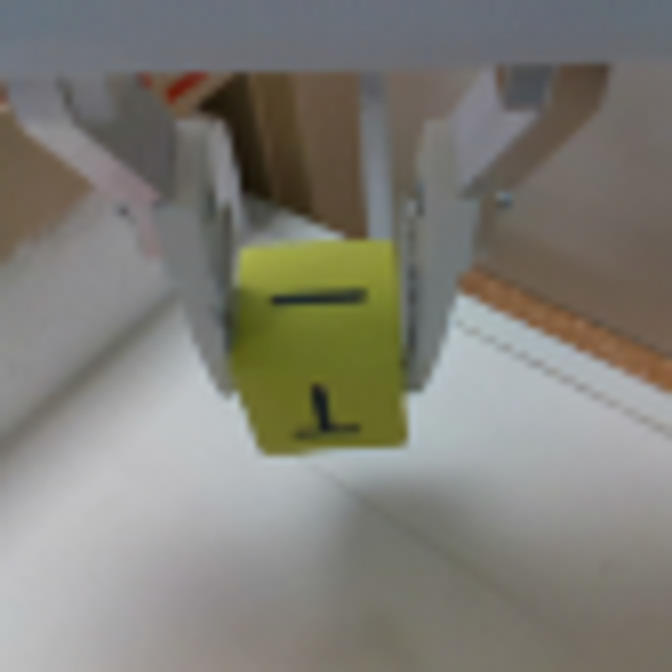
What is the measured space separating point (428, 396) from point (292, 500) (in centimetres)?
5.7

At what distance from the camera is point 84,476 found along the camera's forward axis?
0.887 ft

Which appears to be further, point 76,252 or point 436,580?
point 76,252

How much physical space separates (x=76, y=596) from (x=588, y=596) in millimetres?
145

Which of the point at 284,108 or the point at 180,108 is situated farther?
the point at 284,108

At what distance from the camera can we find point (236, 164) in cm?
36.7

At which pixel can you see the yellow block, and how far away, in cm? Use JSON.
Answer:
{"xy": [332, 356], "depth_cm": 20.8}

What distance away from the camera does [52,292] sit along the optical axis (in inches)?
10.56

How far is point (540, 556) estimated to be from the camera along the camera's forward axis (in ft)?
0.79

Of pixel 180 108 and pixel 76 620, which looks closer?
pixel 76 620

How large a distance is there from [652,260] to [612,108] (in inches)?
2.94

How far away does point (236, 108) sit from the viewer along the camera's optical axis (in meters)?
0.34

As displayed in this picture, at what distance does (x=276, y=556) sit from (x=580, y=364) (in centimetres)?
11.8

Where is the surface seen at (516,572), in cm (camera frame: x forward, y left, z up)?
(24.0, -4.9, -6.7)

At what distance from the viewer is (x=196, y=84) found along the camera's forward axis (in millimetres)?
271

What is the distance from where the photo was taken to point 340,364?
21.0cm

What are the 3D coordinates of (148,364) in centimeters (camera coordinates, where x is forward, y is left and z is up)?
(29.7, 6.9, -0.9)

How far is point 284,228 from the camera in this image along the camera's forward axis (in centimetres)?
33.6
